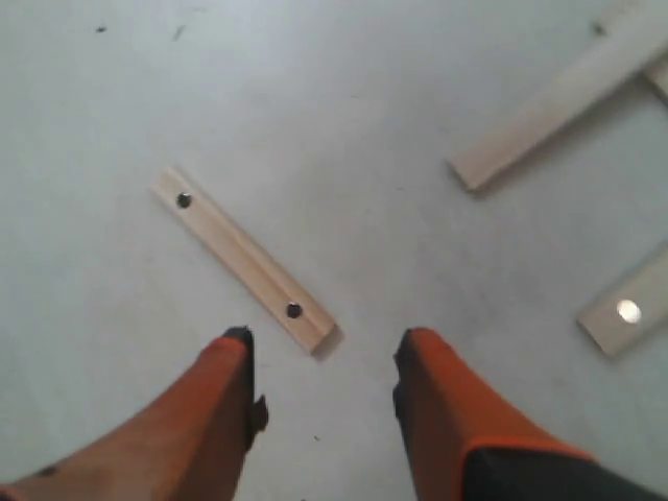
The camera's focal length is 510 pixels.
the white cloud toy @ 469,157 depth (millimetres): not found
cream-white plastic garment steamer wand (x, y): no cream-white plastic garment steamer wand in view
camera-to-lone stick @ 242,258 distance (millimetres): 242
